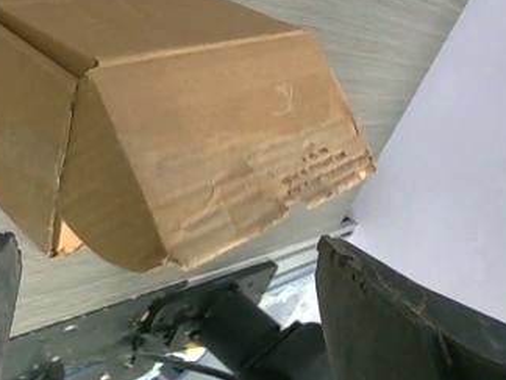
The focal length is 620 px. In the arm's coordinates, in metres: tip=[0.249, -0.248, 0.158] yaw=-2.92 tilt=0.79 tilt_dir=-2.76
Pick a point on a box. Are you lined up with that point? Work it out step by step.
Box: at (144, 121)
Where the gripper would land if lowered straight down: (93, 189)
Offset right in the picture ≈ 0.019 m
Offset up in the picture ≈ 0.012 m
Picture right, in the arm's axes = (cos(yaw), sin(yaw)) = (cos(-2.92), sin(-2.92)) = (-0.976, -0.220)
Picture up, in the arm's axes = (-sin(yaw), cos(yaw)) = (0.220, -0.976)
Move = offset right · picture right + offset up · picture up = 0.019 · (-0.976, -0.220) + 0.012 · (0.220, -0.976) = (-0.016, -0.016) m
New position = tip + move = (0.249, -0.248) + (-0.016, -0.016) = (0.233, -0.264) m
Distance to move = √((-0.016)² + (-0.016)²) = 0.023 m
Lined up (within 0.02 m)? 0.023 ≥ 0.02, so no
